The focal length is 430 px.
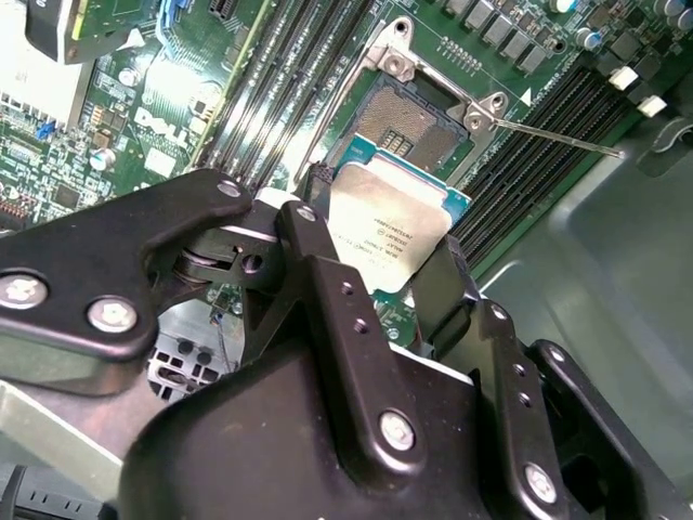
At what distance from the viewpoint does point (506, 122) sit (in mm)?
199

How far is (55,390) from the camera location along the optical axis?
0.191 ft

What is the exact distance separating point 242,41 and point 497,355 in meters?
0.17

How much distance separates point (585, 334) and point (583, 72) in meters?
0.12

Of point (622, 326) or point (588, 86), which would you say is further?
point (588, 86)

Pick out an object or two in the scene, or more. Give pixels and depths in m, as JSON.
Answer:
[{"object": "cpu", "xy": [389, 222], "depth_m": 0.145}, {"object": "thin locking lever", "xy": [574, 142], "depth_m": 0.202}]

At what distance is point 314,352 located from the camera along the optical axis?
77mm

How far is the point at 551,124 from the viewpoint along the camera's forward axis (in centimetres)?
19.9

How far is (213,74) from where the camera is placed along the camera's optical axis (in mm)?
193

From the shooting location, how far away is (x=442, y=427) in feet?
0.25

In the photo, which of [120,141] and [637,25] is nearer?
[637,25]

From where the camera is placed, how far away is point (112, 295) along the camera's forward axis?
64 mm

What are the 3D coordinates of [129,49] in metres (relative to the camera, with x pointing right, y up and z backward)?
(-0.095, 0.092, -0.187)

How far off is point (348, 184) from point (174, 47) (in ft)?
0.37

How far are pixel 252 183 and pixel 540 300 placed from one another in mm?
156

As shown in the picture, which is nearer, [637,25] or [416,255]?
[416,255]

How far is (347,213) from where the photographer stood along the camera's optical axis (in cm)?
14.3

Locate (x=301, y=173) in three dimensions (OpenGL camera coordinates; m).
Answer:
(-0.022, 0.042, -0.217)
